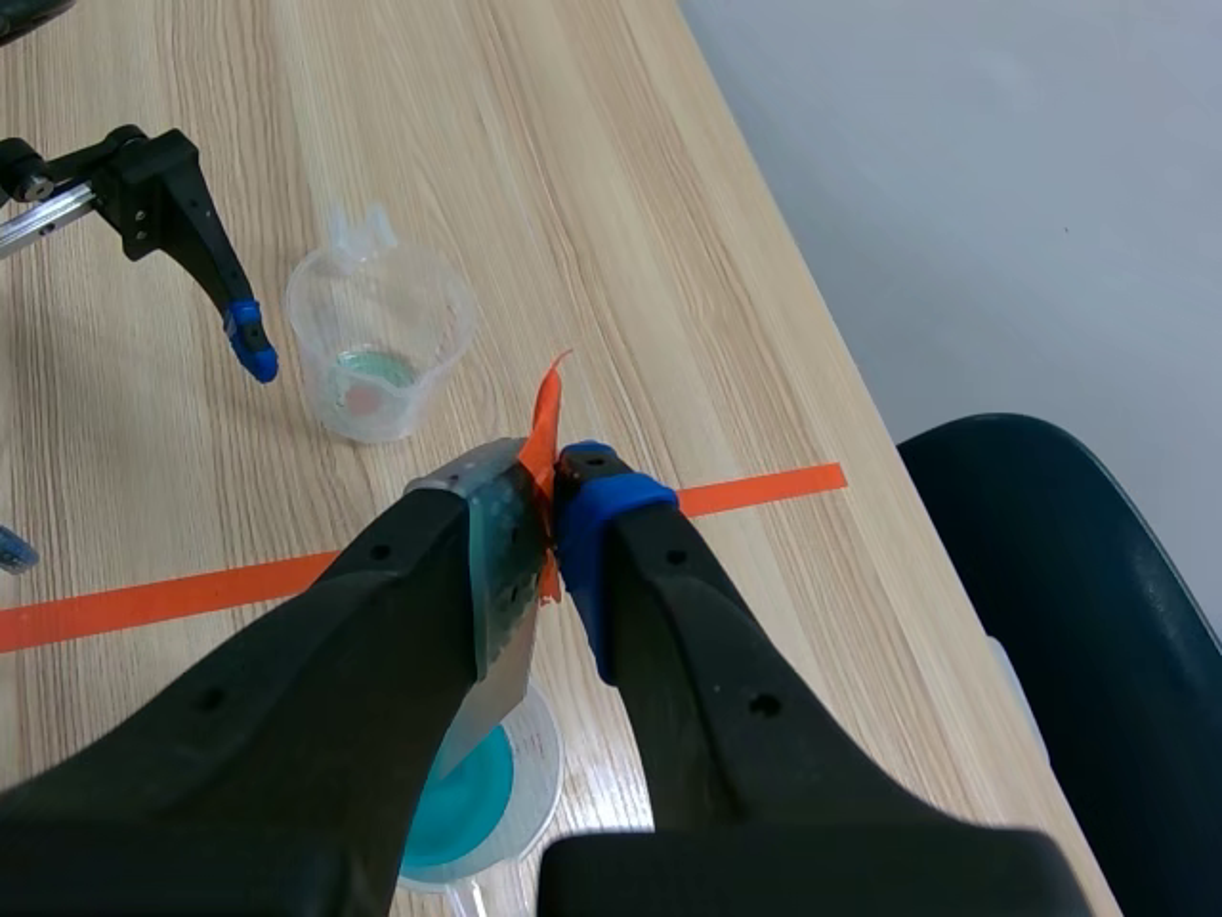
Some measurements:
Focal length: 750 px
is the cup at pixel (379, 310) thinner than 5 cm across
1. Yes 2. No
2
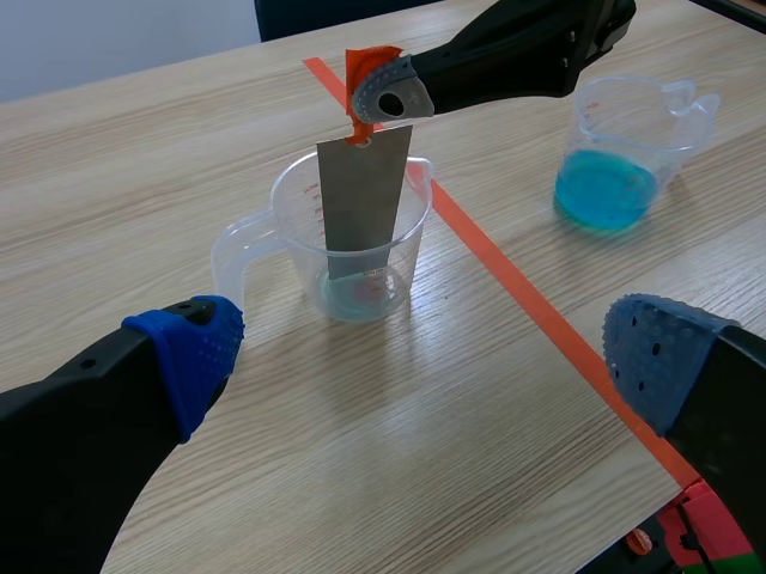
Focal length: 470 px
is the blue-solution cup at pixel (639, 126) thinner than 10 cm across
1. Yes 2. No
1
